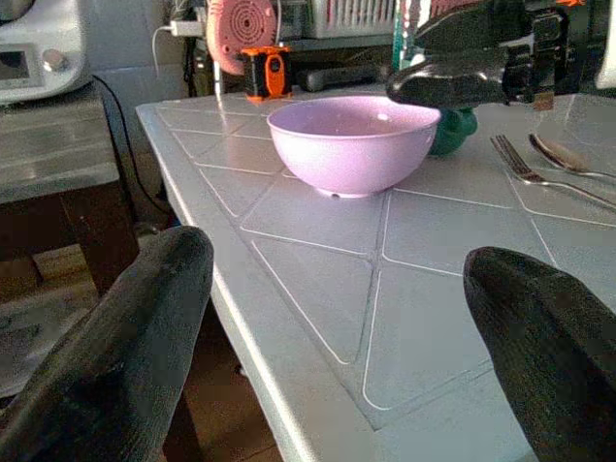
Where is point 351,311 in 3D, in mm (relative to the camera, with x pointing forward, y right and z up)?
(210, 23, -43)

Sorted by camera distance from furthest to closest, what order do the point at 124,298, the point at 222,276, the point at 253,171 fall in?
the point at 253,171 > the point at 222,276 > the point at 124,298

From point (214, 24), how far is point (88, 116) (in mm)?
257

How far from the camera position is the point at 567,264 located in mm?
237

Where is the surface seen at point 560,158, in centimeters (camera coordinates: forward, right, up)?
(37.6, 24.5, 7.1)

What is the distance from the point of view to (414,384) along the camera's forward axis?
0.168 metres

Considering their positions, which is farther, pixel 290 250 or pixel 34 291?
pixel 34 291

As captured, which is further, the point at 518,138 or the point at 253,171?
the point at 518,138

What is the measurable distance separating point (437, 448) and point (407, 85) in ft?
0.714

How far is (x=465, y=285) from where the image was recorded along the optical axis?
0.101 metres

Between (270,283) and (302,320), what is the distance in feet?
0.124

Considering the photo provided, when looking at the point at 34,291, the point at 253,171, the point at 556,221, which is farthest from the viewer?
the point at 34,291

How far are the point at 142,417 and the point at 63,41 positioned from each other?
825 millimetres

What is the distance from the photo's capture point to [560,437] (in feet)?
0.215

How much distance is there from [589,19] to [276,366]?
23.6 centimetres

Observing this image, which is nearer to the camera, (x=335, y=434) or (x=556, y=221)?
(x=335, y=434)

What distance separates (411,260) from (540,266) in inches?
6.68

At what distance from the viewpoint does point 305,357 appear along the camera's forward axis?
0.605 feet

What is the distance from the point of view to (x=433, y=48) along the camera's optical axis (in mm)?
269

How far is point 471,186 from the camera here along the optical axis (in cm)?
34.0

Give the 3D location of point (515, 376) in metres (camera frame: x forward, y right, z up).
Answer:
(0.077, 0.041, -0.029)

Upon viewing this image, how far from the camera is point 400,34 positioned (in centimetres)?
82.0

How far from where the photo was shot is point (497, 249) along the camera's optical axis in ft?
0.311
